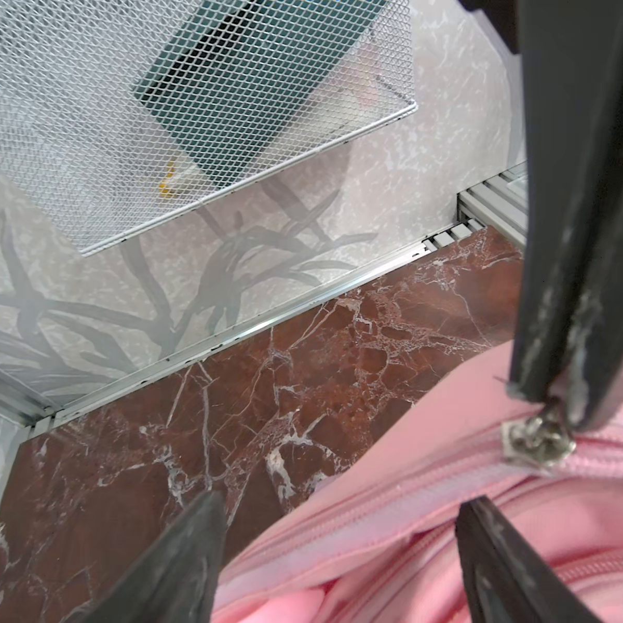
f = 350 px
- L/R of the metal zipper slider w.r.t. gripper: Right.
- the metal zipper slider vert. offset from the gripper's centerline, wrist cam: Up 0.036 meters.
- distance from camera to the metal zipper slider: 0.068 meters.
